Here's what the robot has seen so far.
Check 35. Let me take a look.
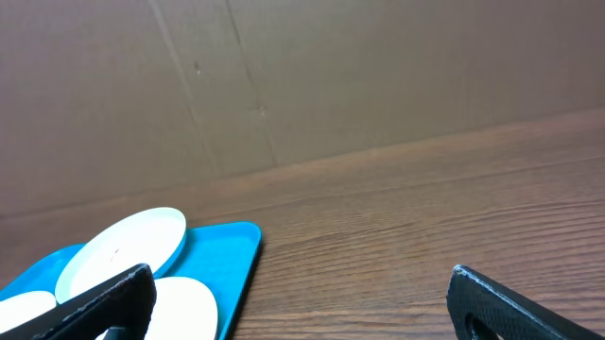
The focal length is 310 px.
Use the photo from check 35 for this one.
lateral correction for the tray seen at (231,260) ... left
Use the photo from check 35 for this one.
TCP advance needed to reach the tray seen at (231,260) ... 251 millimeters
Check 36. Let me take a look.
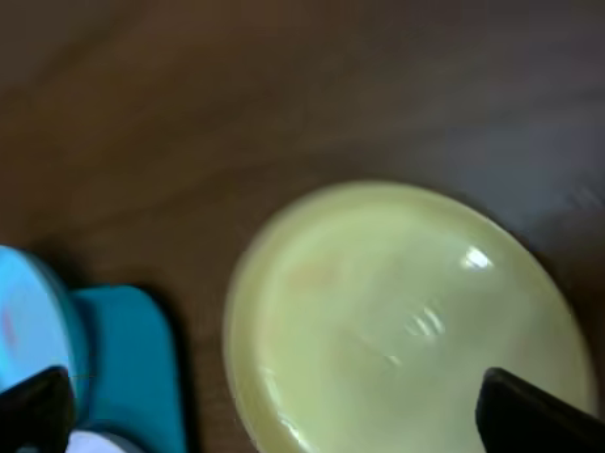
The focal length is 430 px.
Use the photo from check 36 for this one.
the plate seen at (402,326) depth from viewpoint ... 220 millimeters
